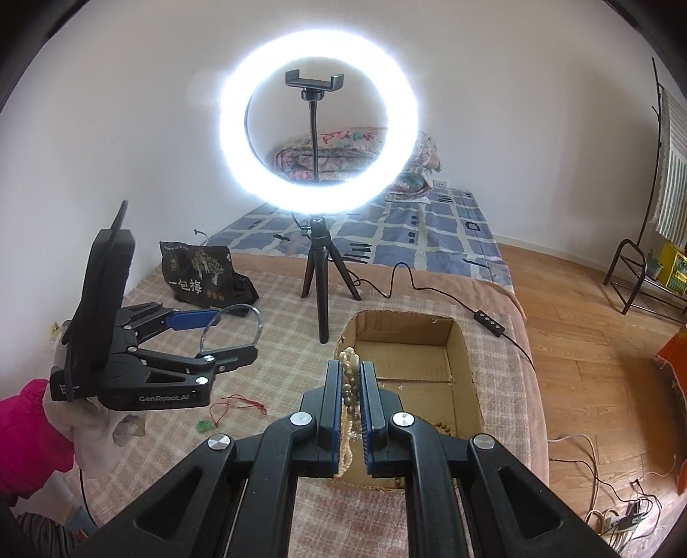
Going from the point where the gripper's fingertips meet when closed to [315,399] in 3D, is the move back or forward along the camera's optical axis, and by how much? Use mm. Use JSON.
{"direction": "back", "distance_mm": 38}

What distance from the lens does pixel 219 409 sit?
1.100 feet

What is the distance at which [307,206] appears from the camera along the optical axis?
1.191 ft

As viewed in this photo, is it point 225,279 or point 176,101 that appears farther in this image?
point 176,101

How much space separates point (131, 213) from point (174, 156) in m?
0.235

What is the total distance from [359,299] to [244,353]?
36.3cm

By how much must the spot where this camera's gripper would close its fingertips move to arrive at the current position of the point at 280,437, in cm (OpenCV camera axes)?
(-2.0, 0.4, -6.2)

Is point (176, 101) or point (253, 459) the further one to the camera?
point (176, 101)

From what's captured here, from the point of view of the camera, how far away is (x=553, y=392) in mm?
648

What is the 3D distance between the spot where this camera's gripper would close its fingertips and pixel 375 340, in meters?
0.313

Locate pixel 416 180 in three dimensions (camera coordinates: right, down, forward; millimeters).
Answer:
(307, -509, 1040)

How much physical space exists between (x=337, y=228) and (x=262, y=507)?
88.2cm

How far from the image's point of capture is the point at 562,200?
1175 millimetres

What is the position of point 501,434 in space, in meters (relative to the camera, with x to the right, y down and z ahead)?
(0.217, 0.189, 0.285)

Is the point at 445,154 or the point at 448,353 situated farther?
the point at 445,154

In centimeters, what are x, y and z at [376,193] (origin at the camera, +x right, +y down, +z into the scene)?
(4.2, -14.2, 33.7)

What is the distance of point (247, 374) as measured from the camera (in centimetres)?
39.1

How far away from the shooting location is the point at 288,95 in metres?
1.093

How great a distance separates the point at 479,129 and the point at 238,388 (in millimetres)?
1664

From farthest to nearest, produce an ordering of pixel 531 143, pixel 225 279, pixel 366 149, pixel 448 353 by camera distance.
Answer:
pixel 531 143 → pixel 366 149 → pixel 225 279 → pixel 448 353

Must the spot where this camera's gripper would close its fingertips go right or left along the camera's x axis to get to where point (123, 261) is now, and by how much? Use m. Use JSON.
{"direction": "left", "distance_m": 0.127}

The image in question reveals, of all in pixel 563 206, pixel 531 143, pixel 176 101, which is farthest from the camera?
pixel 563 206

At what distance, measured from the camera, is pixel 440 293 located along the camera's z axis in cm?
54.3

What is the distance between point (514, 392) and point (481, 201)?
1.444m

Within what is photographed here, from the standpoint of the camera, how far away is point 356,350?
425 mm

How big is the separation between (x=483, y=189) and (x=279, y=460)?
1.723 metres

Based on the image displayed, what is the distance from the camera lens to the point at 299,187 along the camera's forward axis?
348 millimetres
